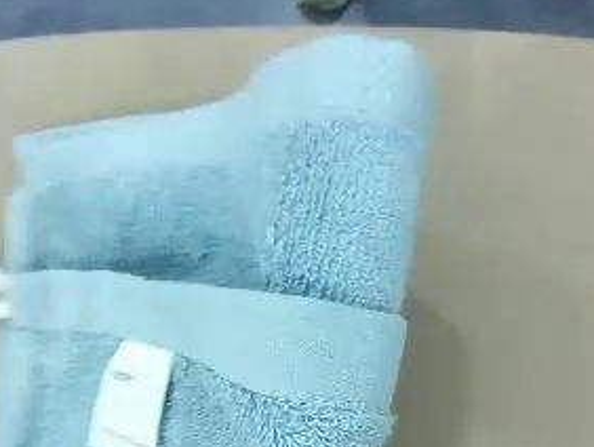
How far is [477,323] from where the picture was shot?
240 mm

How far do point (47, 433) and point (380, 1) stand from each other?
3.625ft

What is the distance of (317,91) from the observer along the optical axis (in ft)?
0.49

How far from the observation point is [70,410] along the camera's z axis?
0.734 ft

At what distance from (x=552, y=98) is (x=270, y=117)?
13.6cm

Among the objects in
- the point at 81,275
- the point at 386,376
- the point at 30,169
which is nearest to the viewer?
the point at 386,376

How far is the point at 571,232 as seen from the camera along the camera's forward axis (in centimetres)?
24.0

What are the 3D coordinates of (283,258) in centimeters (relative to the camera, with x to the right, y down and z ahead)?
(-0.3, 0.7, 14.5)

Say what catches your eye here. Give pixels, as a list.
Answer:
- white label (129,405)

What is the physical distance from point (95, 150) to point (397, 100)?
0.392ft

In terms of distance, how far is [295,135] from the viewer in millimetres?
147

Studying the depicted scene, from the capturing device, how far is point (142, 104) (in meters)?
0.27

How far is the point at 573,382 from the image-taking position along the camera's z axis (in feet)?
0.76

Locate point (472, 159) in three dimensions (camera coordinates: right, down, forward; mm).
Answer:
(58, -22, 249)

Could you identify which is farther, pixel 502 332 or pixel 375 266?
pixel 502 332

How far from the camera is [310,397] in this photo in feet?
0.44

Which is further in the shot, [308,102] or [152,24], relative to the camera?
[152,24]

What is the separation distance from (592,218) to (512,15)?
3.387 ft
